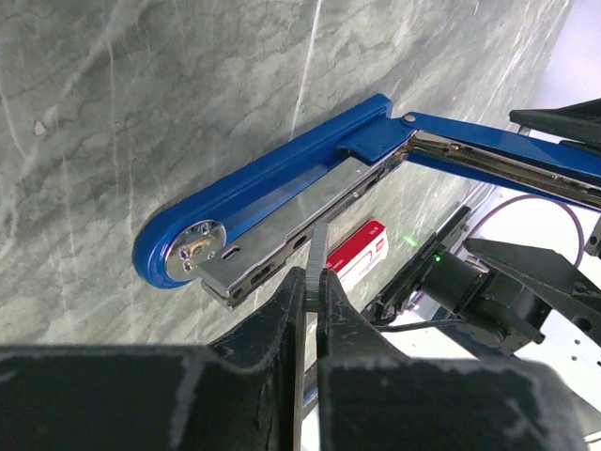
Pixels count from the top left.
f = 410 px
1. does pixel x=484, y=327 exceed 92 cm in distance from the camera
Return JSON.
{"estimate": false}
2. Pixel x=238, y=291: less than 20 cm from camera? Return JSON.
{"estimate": true}
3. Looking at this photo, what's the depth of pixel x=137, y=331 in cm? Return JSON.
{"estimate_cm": 17.9}
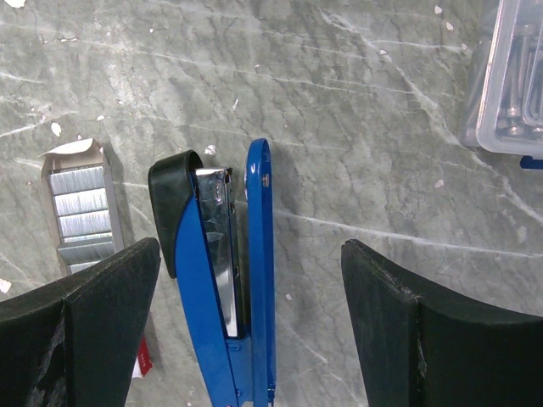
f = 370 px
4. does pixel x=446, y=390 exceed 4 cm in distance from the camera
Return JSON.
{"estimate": true}
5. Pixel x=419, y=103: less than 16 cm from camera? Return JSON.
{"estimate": false}
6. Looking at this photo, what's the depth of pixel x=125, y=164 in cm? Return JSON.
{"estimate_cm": 21.7}
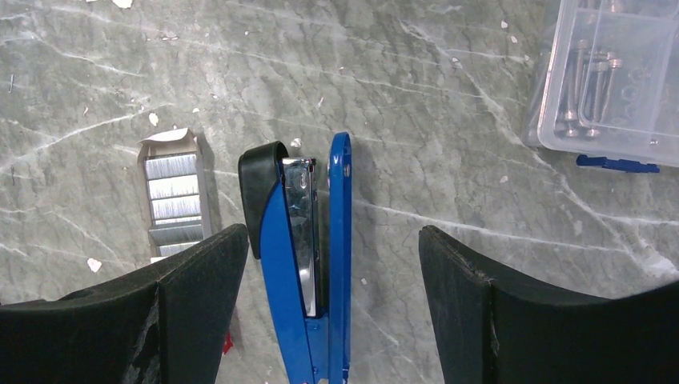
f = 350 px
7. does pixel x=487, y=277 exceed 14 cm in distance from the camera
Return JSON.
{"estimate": false}
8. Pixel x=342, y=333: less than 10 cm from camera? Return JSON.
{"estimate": false}
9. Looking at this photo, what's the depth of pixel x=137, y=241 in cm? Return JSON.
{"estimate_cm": 23.0}
